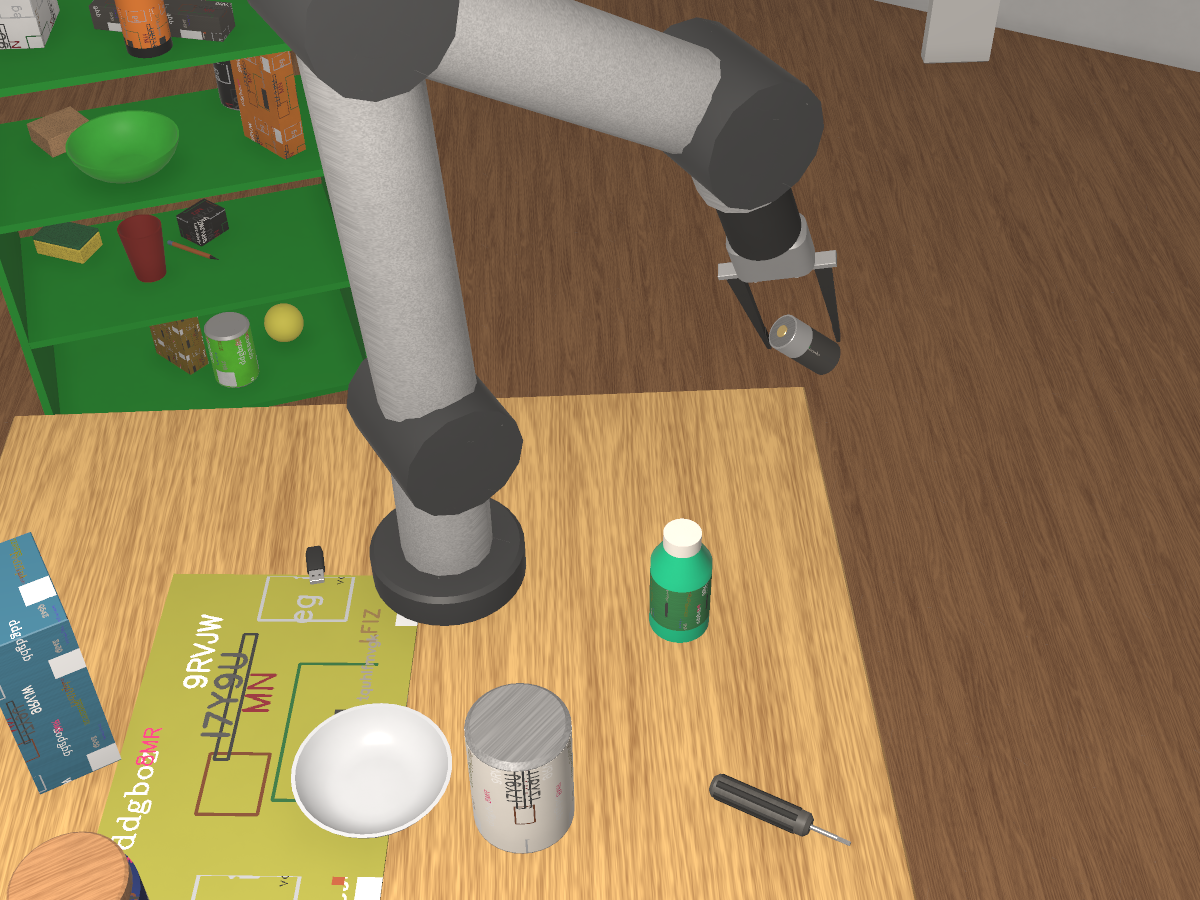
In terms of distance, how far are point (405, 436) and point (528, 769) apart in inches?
10.35

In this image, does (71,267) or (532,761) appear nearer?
(532,761)

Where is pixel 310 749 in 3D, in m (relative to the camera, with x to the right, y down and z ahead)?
(-0.216, 0.223, 1.141)

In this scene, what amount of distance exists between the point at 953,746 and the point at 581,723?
1007 mm

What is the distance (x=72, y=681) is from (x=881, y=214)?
215.9 centimetres

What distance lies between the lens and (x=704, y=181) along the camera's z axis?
3.500 ft

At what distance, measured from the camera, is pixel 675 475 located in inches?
54.44

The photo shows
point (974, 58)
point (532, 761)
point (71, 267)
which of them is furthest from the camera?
point (974, 58)

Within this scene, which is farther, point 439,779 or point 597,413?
point 597,413

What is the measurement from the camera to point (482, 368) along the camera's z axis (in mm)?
2619

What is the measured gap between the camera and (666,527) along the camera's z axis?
46.95 inches

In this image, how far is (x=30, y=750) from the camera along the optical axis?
1.105 meters

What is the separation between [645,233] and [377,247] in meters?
1.922

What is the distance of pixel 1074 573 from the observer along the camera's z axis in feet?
7.445

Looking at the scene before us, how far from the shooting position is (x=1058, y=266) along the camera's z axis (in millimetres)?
2817

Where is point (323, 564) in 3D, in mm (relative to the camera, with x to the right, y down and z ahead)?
(-234, 97, 1296)

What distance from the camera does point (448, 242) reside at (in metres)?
1.046
